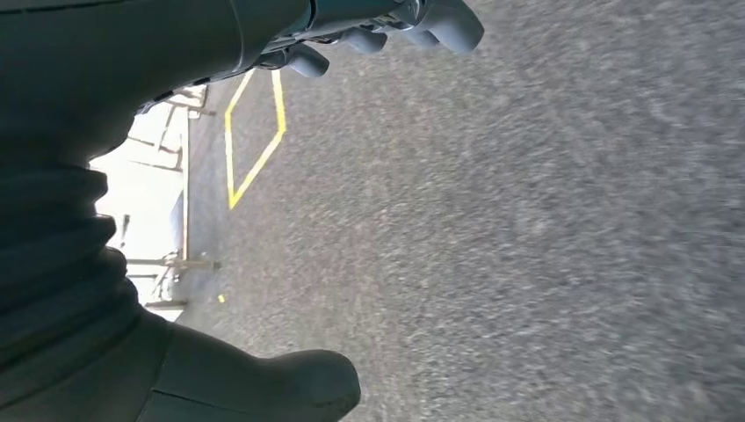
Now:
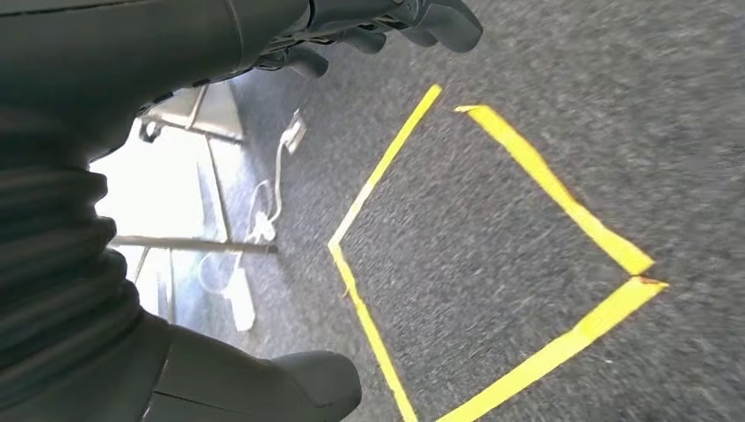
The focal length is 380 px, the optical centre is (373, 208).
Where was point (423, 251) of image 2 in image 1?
[439, 277]
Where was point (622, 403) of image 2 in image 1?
out of view
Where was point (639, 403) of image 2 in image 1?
out of view
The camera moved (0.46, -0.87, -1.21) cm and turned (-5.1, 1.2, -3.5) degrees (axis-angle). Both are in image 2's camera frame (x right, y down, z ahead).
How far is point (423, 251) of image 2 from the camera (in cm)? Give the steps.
Match in image 1: (439, 277)
Lens distortion: small
Without the rotation = (439, 277) rotated by (5.1, -1.2, 3.5) degrees = (427, 246)
Shift in y = 246 - 251 = -5 px, too small to triangulate
Depth ≈ 65.2 cm
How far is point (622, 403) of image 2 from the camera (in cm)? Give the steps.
Match in image 1: out of view, so can't triangulate
Depth ≈ 41.1 cm
